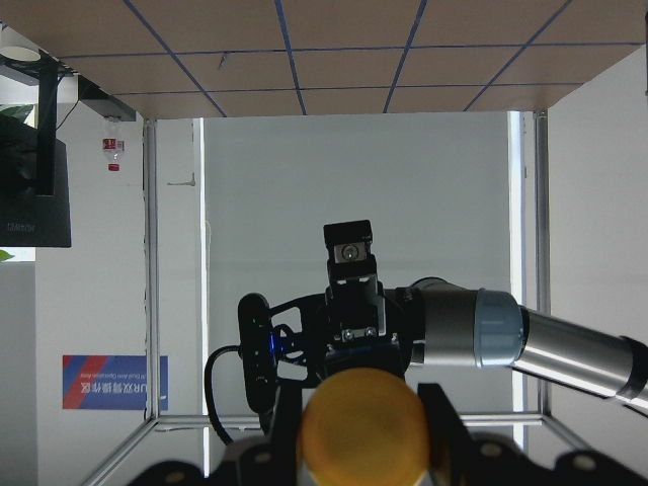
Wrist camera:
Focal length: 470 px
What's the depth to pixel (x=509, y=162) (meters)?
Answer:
About 2.46 meters
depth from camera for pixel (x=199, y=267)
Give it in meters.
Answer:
About 2.57 meters
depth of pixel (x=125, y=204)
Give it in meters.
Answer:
About 2.50 meters
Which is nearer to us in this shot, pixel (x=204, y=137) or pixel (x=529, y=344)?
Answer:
Pixel (x=529, y=344)
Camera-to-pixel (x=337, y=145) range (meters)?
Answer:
About 2.52 meters
